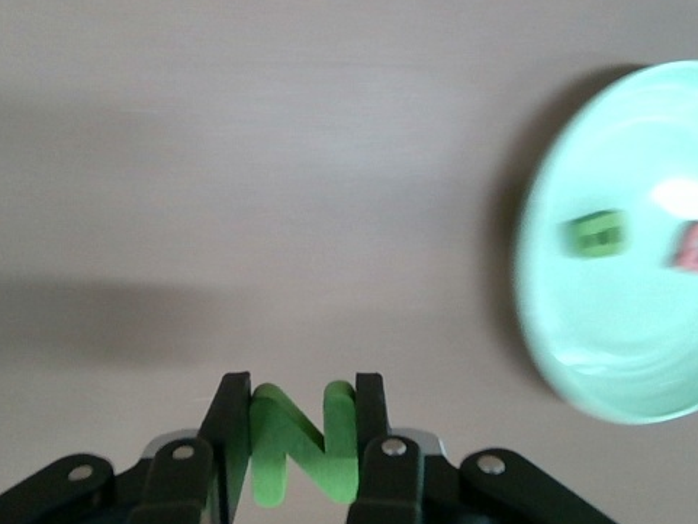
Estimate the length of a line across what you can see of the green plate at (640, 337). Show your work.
Real size ≈ 19.4 cm
Edge pixels: (657, 66), (657, 420)
Size in pixels = 420 − 66 = 354 px
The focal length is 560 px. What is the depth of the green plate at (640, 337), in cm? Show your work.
Distance = focal length × real size ÷ size in pixels = 560 × 19.4 ÷ 354 = 30.7 cm
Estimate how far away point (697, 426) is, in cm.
35.4
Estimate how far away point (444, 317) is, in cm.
28.7
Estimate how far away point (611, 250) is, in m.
0.303
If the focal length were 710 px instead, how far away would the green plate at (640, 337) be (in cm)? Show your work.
Distance = focal length × real size ÷ size in pixels = 710 × 19.4 ÷ 354 = 38.9 cm
